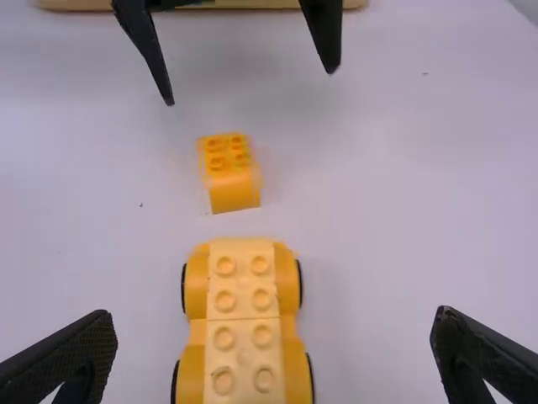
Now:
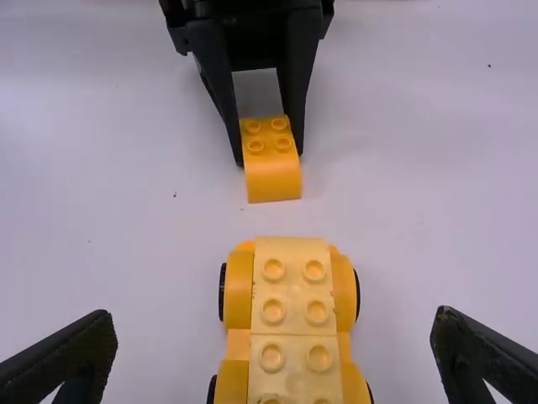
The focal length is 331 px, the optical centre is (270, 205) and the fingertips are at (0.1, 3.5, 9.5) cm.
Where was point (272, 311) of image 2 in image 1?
[224, 300]
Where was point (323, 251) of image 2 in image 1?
[268, 247]
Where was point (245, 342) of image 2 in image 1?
[204, 329]
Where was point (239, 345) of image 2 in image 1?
[199, 332]
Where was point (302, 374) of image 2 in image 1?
[248, 350]
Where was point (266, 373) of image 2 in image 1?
[218, 351]
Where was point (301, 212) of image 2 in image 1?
[259, 218]
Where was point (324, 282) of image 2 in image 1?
[268, 273]
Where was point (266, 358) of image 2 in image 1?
[219, 339]
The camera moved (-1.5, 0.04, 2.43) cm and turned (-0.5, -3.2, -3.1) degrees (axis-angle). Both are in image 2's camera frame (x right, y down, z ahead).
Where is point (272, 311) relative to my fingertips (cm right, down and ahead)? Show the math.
Match in image 1: (224, 300)
Lens distortion: small
Corrected for the turn = (224, 300) rotated by (0.5, 3.2, 3.1) degrees = (238, 294)
Disparity in x = 238 − 272 = -34 px
Pixels from centre = 238 − 270 = -32 px
Depth = (focal length × move right − pixels from centre × move ahead) ÷ disparity = (331 × (-1.5) − (-32) × 2.43) ÷ (-34) = (-496.5 − (-77.76)) ÷ (-34) = -418.74 ÷ (-34) = 12.3 cm
Right of the camera = (x − centre x) × depth ÷ focal length = (272 − 270) × 12.3 ÷ 331 = 0.1 cm
Down from the camera = (y − centre y) × depth ÷ focal length = (311 − 205) × 12.3 ÷ 331 = 3.9 cm
Offset = (right, down, depth) − fingertips = (0.1, 3.9, 12.3) − (0.1, 3.5, 9.5) = (0.0, 0.4, 2.8) cm
Would the fingertips close on that exact spot? no
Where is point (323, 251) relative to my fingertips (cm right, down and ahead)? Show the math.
Match in image 1: (268, 247)
Lens distortion: small
Corrected for the turn = (268, 247) rotated by (0.5, 3.2, 3.1) degrees = (284, 244)
Disparity in x = 284 − 323 = -39 px
Pixels from centre = 284 − 270 = 14 px
Depth = (focal length × move right − pixels from centre × move ahead) ÷ disparity = (331 × (-1.5) − 14 × 2.43) ÷ (-39) = (-496.5 − 34.02) ÷ (-39) = -530.52 ÷ (-39) = 13.6 cm
Right of the camera = (x − centre x) × depth ÷ focal length = (323 − 270) × 13.6 ÷ 331 = 2.2 cm
Down from the camera = (y − centre y) × depth ÷ focal length = (251 − 205) × 13.6 ÷ 331 = 1.9 cm
Offset = (right, down, depth) − fingertips = (2.2, 1.9, 13.6) − (0.1, 3.5, 9.5) = (2.1, -1.6, 4.1) cm
Would the fingertips close on that exact spot? no
